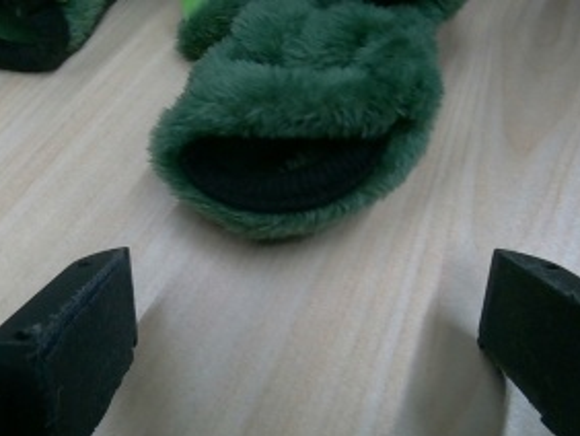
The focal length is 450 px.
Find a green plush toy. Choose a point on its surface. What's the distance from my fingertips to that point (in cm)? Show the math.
Where the fingertips would meet: pixel (307, 276), depth ≈ 11.4 cm
Green plush toy: pixel (288, 138), depth ≈ 10.7 cm
Forward = object depth − fingertip depth = 10.7 − 11.4 = -0.7 cm
Right of the fingertips ≈ -0.5 cm
Down from the fingertips ≈ -3.3 cm
Distance = √(forward² + right² + down²) = √((-0.7)² + (-0.5)² + (-3.3)²) = 3.4 cm
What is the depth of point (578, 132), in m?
0.134
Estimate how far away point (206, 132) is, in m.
0.100
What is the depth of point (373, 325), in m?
0.105
